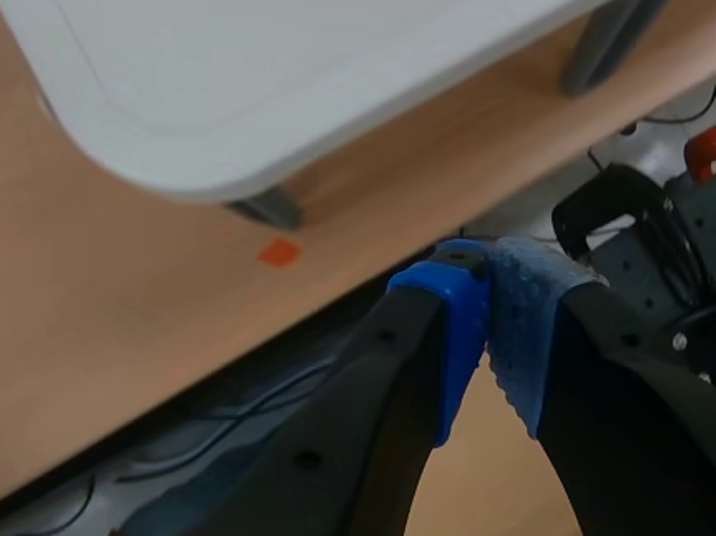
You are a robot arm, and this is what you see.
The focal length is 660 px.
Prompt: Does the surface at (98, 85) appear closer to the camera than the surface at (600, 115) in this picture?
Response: Yep

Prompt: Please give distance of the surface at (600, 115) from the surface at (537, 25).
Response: Roughly 22.8 cm

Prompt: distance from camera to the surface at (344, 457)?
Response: Roughly 7.2 cm

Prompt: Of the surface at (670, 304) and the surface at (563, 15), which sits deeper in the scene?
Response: The surface at (670, 304)

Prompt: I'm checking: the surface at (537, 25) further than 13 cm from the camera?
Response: Yep

